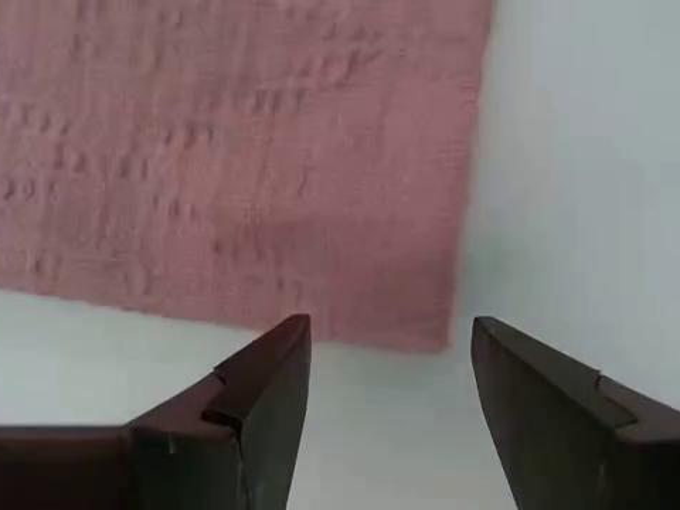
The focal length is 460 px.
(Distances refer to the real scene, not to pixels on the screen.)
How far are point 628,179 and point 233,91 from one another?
0.358 feet

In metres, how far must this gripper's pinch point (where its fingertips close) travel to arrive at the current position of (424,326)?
0.023

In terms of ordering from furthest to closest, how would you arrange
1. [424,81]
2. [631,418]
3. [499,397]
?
[424,81], [499,397], [631,418]

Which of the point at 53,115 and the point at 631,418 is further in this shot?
the point at 53,115

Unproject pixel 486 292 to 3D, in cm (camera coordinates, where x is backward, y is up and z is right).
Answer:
(-12.8, -1.1, 4.1)

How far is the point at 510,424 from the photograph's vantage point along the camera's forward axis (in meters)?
0.084

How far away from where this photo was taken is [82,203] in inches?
5.50

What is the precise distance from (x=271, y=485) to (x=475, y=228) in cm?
8.4

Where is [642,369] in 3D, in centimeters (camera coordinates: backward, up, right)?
(-12.4, -3.2, 8.4)

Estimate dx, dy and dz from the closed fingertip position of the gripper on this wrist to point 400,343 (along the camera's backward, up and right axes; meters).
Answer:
(-0.022, -0.006, 0.005)

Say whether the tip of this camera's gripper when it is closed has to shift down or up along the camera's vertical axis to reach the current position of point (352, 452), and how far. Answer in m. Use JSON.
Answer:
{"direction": "down", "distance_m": 0.042}

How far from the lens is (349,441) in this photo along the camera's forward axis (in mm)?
140

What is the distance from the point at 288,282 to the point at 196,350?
4.0 cm

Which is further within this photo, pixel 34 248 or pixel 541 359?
pixel 34 248

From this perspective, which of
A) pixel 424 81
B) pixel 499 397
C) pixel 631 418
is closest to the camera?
pixel 631 418

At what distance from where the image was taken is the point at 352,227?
0.128 m

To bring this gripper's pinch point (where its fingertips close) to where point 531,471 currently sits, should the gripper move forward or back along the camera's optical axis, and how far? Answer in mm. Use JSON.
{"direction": "back", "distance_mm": 32}

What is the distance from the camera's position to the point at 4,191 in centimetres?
14.4

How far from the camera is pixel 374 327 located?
13.0cm

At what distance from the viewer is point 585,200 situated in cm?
12.1

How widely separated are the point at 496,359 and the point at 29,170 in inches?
5.69

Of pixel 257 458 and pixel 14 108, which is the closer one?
pixel 257 458

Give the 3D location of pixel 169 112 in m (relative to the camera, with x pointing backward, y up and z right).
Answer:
(-0.132, 0.041, -0.049)

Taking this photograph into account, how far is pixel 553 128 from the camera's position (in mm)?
120

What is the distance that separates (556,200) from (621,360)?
1.91 inches

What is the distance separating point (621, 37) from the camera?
11.3cm

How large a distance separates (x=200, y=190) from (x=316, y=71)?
1.82 inches
